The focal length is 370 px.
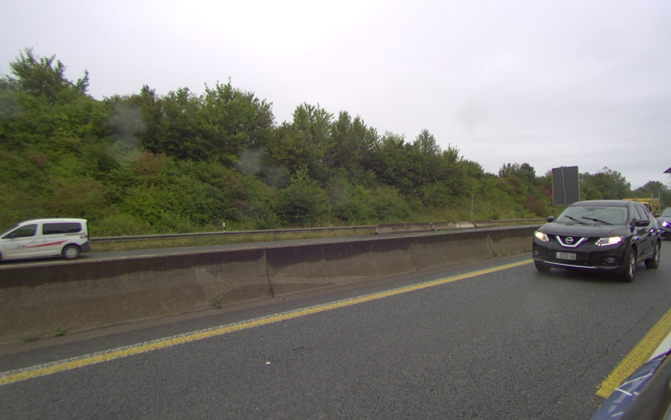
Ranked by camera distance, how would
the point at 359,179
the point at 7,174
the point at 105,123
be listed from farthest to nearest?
the point at 359,179 > the point at 105,123 > the point at 7,174

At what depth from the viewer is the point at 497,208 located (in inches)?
2433

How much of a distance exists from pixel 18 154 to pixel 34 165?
2.20 metres

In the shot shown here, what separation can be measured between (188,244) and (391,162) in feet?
103

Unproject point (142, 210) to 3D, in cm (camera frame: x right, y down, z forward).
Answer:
(-1323, 0, 2538)

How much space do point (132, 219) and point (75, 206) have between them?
3354mm

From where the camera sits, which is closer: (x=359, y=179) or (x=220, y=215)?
(x=220, y=215)

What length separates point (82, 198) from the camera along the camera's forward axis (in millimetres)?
22175

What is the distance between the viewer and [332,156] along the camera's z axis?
47420 mm

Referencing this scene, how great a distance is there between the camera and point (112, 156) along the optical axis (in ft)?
86.4

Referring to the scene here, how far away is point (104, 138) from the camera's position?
95.5 feet

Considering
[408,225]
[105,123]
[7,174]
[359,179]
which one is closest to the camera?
[7,174]

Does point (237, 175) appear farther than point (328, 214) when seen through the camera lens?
No

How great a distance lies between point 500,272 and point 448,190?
49.9m

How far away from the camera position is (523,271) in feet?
28.5

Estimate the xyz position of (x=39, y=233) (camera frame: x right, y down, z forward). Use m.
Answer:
(-12.88, 0.99, 16.02)

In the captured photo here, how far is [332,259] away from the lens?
7.31 meters

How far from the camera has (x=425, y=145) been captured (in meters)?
49.7

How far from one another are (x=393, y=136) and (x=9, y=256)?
144ft

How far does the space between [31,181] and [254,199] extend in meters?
14.9

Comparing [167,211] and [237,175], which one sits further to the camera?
[237,175]

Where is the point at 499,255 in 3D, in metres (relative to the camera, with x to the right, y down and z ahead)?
(4.95, 1.32, 11.42)

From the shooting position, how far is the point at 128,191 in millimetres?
25220
